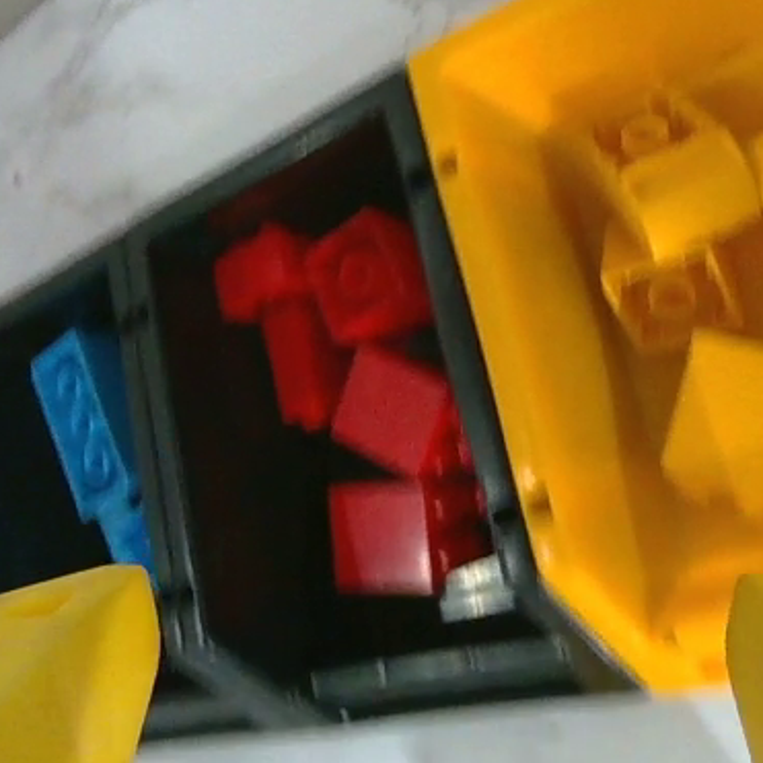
(1) Seen in this image, does the gripper lie left or right of the yellow brick @ (x=747, y=391)?
A) left
B) right
Solution: A) left
(2) Relative to the yellow brick @ (x=747, y=391), tell me if the blue lego @ (x=79, y=377) is right or left in the image.
A) left
B) right
Solution: A) left
(3) With the blue lego @ (x=79, y=377) as the destination, does the yellow brick @ (x=747, y=391) travel closer to the camera or farther from the camera?
A) farther
B) closer
Solution: A) farther
